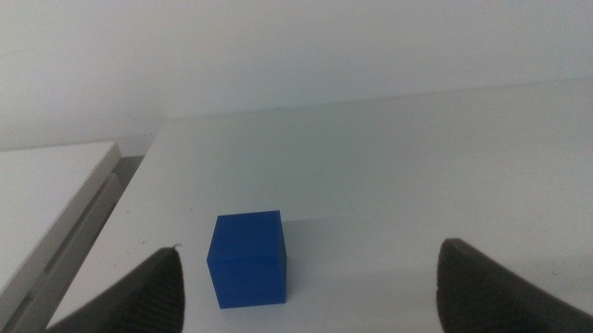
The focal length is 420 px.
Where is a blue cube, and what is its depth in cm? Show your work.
Location: (247, 257)
Edge pixels: (242, 214), (251, 305)
Apparent span = √((251 - 242)² + (305 - 214)²) = 91 px
Actual span ≈ 6.8 cm
Depth = focal length · actual span / apparent span = 420 · 6.8 / 91 = 31.4 cm
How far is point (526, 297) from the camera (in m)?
0.084
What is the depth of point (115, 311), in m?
0.083
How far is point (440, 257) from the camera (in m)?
0.116
